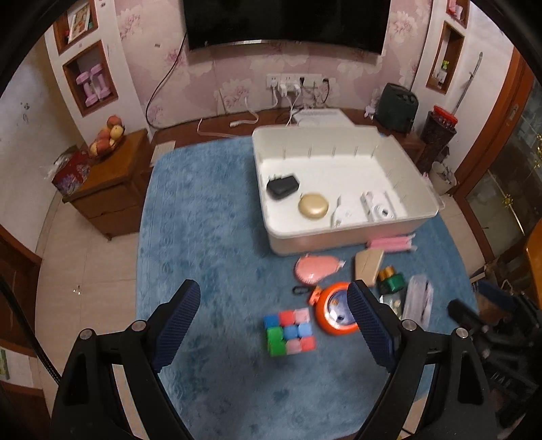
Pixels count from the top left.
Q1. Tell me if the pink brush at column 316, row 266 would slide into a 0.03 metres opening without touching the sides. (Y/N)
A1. N.

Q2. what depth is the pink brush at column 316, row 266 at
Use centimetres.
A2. Its depth is about 31.2 centimetres.

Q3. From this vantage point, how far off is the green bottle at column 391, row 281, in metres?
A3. 0.276 metres.

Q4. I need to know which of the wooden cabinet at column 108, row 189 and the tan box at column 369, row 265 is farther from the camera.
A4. The wooden cabinet, it's more distant.

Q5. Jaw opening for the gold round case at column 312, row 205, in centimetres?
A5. It measures about 5.5 centimetres.

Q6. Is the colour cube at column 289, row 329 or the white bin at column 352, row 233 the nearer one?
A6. the colour cube

